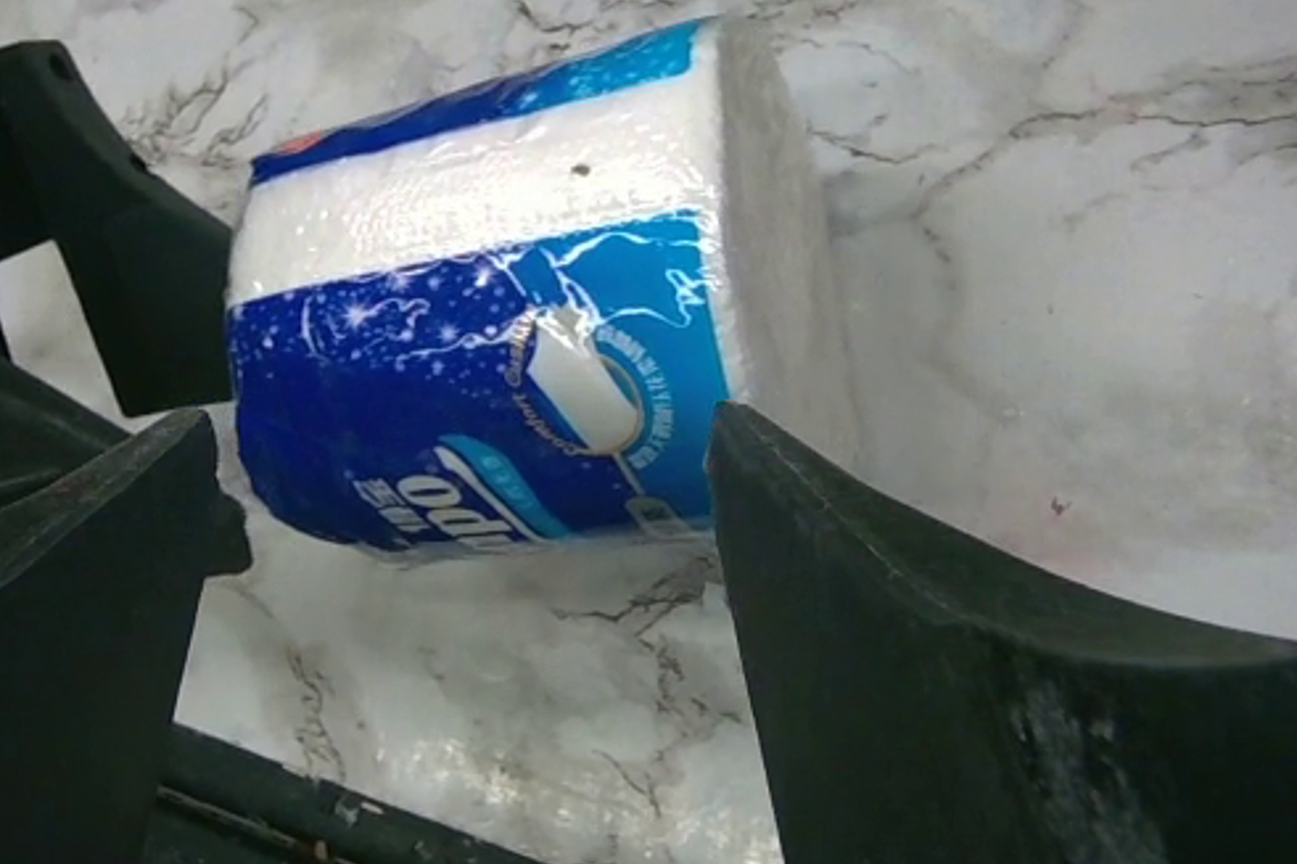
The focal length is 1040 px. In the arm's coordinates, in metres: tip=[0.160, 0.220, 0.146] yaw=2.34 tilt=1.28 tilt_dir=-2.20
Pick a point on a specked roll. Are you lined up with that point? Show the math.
Specked roll: at (508, 286)
Going straight down, the gripper lands at: (559, 470)
Error right in the picture ≈ -0.001 m
Error up in the picture ≈ 0.029 m
Picture right, in the arm's axes = (cos(yaw), sin(yaw)) = (cos(2.34), sin(2.34)) = (-0.696, 0.718)
Picture up, in the arm's axes = (-sin(yaw), cos(yaw)) = (-0.718, -0.696)
Move = error right · picture right + error up · picture up = -0.001 · (-0.696, 0.718) + 0.029 · (-0.718, -0.696) = (-0.020, -0.021) m
Target = tip + move = (0.160, 0.220) + (-0.020, -0.021) = (0.140, 0.199) m
Length of the move = √((-0.020)² + (-0.021)²) = 0.029 m
Lined up (within 0.02 m)? 0.029 ≥ 0.02, so no
